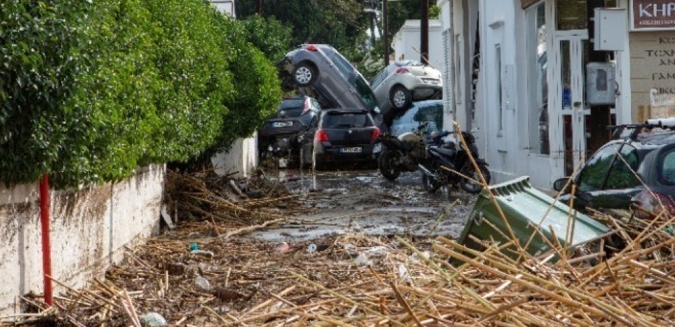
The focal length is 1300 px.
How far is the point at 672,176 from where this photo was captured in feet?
34.1

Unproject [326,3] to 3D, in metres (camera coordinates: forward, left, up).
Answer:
(67.93, 0.56, 8.39)

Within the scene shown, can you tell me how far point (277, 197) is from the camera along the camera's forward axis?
21233 millimetres

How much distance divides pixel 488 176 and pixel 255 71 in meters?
4.98

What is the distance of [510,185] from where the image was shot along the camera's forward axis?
9924mm

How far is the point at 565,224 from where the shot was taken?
8.92 metres

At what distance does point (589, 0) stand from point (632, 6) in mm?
5304

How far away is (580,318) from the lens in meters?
4.52

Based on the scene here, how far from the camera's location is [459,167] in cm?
2411

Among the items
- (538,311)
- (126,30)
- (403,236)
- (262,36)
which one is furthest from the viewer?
(262,36)

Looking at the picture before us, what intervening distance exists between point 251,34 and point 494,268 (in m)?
34.9

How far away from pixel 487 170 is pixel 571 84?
8.19 feet

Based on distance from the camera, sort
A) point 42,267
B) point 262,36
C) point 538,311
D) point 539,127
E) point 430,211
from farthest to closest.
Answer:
point 262,36
point 539,127
point 430,211
point 42,267
point 538,311

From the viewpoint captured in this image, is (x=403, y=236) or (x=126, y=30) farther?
(x=403, y=236)

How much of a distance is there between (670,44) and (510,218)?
44.9ft

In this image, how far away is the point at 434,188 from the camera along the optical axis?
2428 centimetres

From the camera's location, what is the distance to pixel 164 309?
9741 mm

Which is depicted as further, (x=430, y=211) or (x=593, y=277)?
(x=430, y=211)

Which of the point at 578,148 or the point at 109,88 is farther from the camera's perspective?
the point at 578,148

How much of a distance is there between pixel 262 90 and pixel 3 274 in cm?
1744

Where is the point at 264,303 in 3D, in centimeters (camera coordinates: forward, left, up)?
(551, 31, -59)

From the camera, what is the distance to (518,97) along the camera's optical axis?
24.5m

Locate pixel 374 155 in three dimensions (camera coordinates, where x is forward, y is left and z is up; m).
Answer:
(32.38, -0.92, 0.20)
